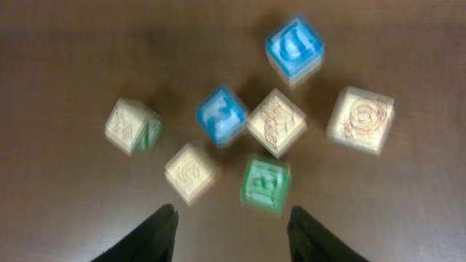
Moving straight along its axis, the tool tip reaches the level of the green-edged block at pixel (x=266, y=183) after 6.5 centimetres.
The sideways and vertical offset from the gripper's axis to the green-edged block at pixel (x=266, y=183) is 2.5 centimetres to the right and 3.2 centimetres down.
